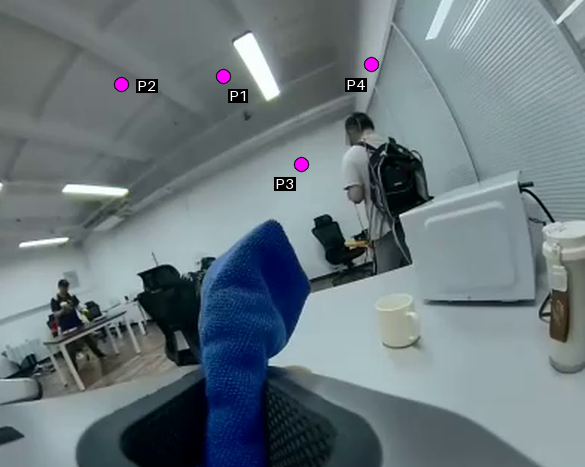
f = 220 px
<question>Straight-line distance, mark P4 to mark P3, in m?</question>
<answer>1.89 m</answer>
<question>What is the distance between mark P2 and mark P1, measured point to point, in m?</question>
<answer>1.49 m</answer>
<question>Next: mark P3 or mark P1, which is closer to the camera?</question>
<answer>Mark P1</answer>
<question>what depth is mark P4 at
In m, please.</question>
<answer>2.42 m</answer>
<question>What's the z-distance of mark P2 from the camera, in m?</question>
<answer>2.15 m</answer>
